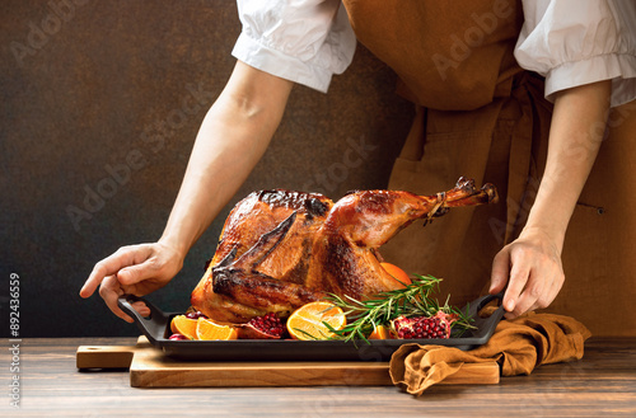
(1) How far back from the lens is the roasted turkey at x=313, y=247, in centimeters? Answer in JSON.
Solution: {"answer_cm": 149.9}
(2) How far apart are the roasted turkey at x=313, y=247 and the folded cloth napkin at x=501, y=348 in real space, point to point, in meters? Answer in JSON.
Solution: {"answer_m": 0.280}
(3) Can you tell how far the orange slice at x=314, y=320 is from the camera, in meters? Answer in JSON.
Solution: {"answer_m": 1.405}
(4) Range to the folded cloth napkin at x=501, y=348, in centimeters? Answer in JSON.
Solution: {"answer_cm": 137.4}
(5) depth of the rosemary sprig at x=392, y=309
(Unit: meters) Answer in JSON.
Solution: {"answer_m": 1.422}
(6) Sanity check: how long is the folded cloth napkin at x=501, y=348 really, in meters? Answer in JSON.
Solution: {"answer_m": 0.240}
